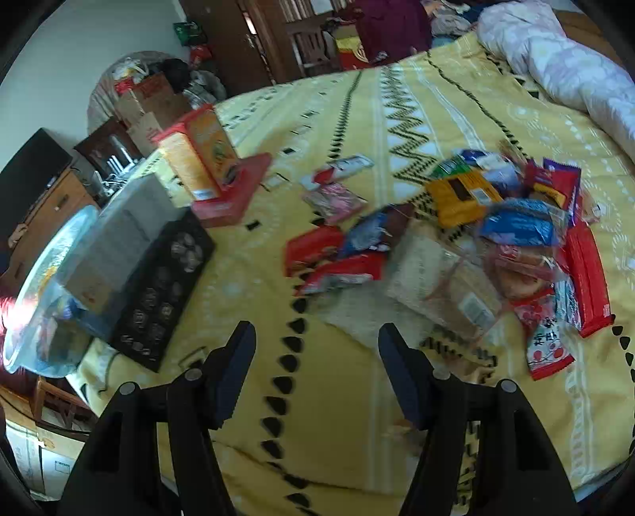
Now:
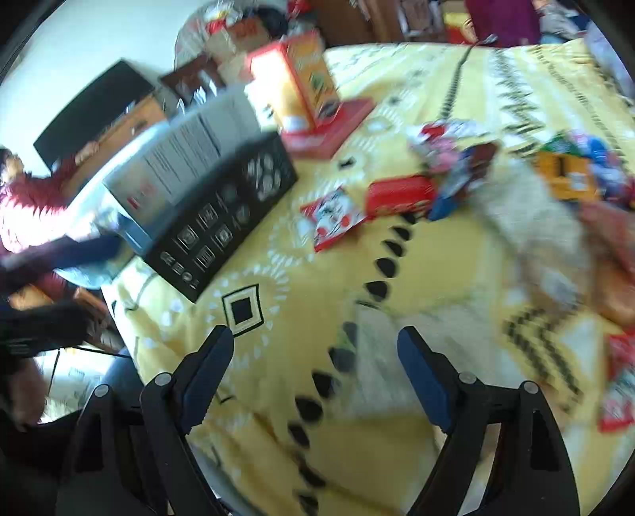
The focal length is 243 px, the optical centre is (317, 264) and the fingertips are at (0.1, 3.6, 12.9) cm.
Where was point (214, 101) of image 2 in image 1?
[134, 189]
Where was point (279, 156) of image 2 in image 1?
[197, 232]
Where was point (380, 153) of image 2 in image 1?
[280, 208]
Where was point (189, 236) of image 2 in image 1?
[139, 317]
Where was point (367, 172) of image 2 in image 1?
[273, 229]
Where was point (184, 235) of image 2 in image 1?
[135, 317]
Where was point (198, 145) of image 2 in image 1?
[129, 236]
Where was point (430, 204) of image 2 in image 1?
[337, 249]
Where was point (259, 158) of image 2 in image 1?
[181, 240]
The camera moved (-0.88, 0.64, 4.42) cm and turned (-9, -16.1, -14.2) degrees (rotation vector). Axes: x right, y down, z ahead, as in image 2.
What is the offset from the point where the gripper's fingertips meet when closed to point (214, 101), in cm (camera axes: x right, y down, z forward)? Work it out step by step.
Match in image 1: (134, 189)
Lens distortion: too large to triangulate
Depth ≈ 17.5 cm
Right of the camera ≈ -9.6 cm
Down from the camera ≈ -15.2 cm
Offset = (right, down, depth) − fingertips = (-9.6, -15.2, 17.5) − (0.1, 3.6, 12.9) = (-9.7, -18.8, 4.6) cm
Between the fingers? no
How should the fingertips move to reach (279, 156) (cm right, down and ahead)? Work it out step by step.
Match in image 1: (197, 232)
Lens distortion: too large to triangulate
Depth ≈ 24.3 cm
Right of the camera ≈ -4.1 cm
Down from the camera ≈ -11.6 cm
Offset = (right, down, depth) − fingertips = (-4.1, -11.6, 24.3) − (0.1, 3.6, 12.9) = (-4.2, -15.2, 11.4) cm
Between the fingers? no
